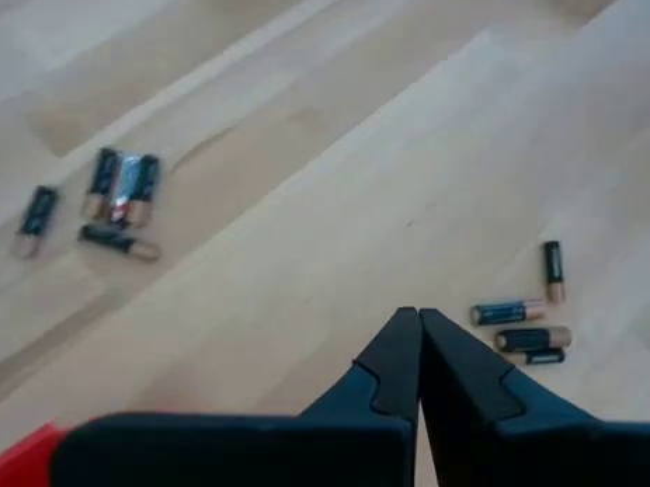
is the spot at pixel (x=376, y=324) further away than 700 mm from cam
no
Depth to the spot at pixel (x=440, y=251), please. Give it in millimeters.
about 301 mm
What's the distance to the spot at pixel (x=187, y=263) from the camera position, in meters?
about 0.282 m
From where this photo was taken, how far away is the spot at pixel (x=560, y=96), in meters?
about 0.332 m
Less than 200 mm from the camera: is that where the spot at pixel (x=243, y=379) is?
no
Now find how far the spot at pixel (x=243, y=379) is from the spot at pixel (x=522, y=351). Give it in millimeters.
about 179 mm
